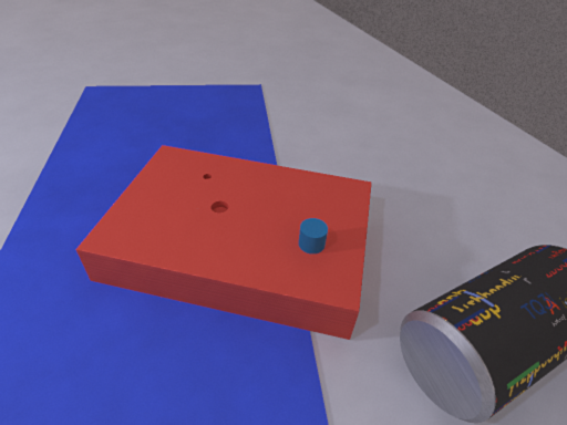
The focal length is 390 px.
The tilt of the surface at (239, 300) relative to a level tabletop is 90°.
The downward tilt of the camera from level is 43°.
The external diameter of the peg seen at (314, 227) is 0.8 inches.
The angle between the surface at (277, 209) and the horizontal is 0°.
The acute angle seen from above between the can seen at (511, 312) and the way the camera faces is 58°.
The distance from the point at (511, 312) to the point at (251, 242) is 6.5 inches.
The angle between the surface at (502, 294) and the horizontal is 13°.
